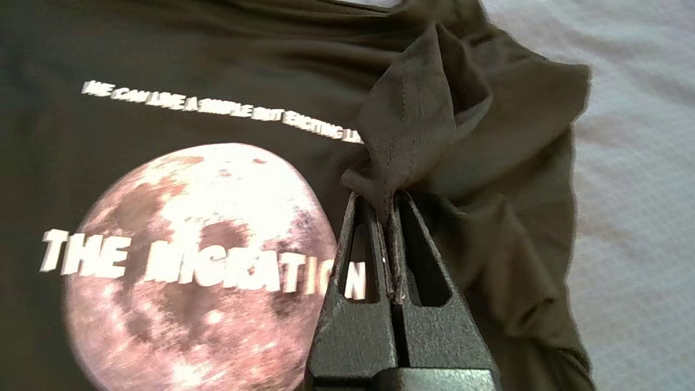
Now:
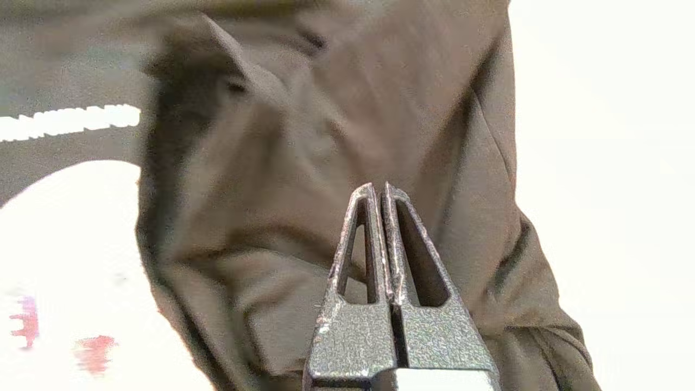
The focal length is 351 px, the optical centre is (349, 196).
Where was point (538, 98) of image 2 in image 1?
[574, 188]
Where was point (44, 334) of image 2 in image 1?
[147, 273]
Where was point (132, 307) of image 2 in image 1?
[234, 267]
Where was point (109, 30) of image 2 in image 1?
[273, 54]
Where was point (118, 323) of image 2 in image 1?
[217, 278]
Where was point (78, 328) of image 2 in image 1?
[179, 275]
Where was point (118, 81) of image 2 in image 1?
[271, 90]
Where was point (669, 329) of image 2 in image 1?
out of view
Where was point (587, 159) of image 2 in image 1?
[607, 244]
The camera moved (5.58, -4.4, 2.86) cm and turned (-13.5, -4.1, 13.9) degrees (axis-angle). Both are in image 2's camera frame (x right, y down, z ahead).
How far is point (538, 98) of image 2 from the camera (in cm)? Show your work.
In image 1: (574, 188)
Lens distortion: small
Without the rotation = (574, 188) rotated by (13.5, 4.1, -13.9) degrees = (605, 37)
Shift in x = 605 - 538 = 67 px
Pixels from centre = 605 - 349 = 256 px
Depth = (focal length * move right - pixels from centre * move ahead) / shift = (351 * 5.58 - 256 * 2.86) / 67 = (1958.58 - 732.16) / 67 = 1226.42 / 67 = 18.3 cm
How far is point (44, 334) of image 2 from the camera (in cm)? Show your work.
In image 1: (147, 273)
Lens distortion: small
Without the rotation = (147, 273) rotated by (13.5, 4.1, -13.9) degrees = (198, 228)
Shift in x = 198 - 44 = 154 px
Pixels from centre = 198 - 349 = -151 px
Depth = (focal length * move right - pixels from centre * move ahead) / shift = (351 * 5.58 - (-151) * 2.86) / 154 = (1958.58 - (-431.86)) / 154 = 2390.44 / 154 = 15.5 cm
